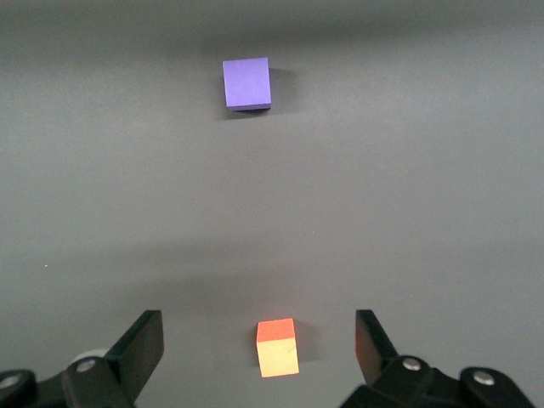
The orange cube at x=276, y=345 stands 6 cm high.
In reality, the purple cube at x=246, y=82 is 6 cm wide.
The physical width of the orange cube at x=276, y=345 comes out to 6 cm.
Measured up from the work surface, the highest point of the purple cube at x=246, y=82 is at 6 cm.
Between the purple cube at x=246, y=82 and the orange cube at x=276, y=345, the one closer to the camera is the purple cube.
